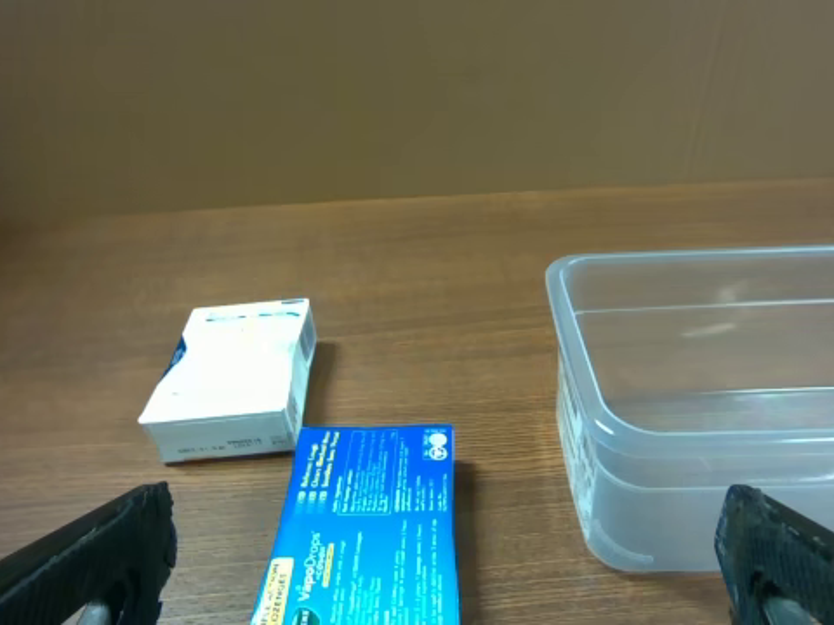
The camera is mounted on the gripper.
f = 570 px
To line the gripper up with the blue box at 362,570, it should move 3.6 cm left and 12.2 cm down.
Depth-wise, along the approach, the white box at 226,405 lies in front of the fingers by 17.9 cm.
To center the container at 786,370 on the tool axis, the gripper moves 20.4 cm right and 10.8 cm down.
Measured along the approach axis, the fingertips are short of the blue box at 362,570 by 8.9 cm.
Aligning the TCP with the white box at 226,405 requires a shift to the left.
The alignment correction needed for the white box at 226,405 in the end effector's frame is 12.0 cm left and 10.5 cm down.
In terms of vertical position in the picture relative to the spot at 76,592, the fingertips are further up.
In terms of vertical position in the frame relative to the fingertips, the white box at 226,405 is further up.
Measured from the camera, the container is 34.0 cm away.
